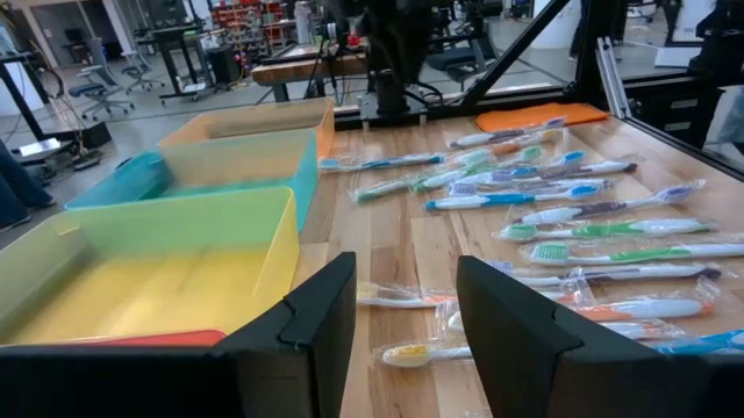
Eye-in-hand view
How far apart sideways are the gripper tips and the yellow tray at (156,266), and in what direction, in inches? Answer in JSON. Positive means right.
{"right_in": -10.0}

how much further forward from fingertips to the yellow tray at (156,266)
Report lengths in inches. Answer in JSON.
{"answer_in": 10.7}

In order to align with the toothbrush at (655,226), should the arm translate left or right? Answer in JSON.
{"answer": "right"}

